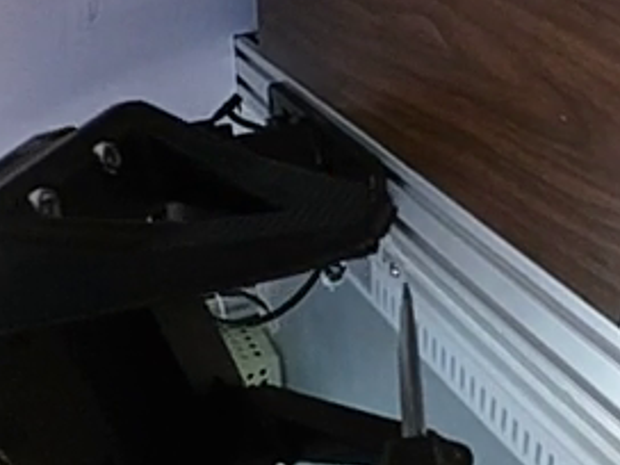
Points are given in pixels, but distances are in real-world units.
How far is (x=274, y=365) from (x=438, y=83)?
50.5 cm

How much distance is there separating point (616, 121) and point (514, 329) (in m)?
0.15

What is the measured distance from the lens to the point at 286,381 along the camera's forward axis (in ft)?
2.85

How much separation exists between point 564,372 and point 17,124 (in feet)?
1.75

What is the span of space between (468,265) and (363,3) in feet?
0.59

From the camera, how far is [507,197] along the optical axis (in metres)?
0.38

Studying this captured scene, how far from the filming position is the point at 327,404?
190 millimetres

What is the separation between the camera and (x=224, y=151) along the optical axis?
158mm

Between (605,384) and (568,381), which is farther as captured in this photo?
(568,381)

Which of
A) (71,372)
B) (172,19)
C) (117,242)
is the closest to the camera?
(117,242)

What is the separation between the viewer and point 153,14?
2.223ft

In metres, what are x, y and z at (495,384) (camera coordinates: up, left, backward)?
(-0.088, -0.105, -0.429)

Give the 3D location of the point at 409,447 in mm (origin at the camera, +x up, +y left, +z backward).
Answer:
(-34, -15, -120)

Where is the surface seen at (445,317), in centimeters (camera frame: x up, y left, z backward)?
(-5.3, -8.2, -46.8)

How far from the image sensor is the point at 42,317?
135mm

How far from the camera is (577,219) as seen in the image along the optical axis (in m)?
0.33

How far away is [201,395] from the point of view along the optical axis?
196 mm

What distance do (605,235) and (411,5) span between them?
0.605 feet

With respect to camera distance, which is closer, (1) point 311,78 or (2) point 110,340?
(2) point 110,340

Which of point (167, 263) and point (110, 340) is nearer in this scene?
point (167, 263)

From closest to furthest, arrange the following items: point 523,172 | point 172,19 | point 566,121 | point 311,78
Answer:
point 566,121
point 523,172
point 311,78
point 172,19

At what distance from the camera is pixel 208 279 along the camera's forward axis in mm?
133

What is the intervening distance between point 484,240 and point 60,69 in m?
0.44
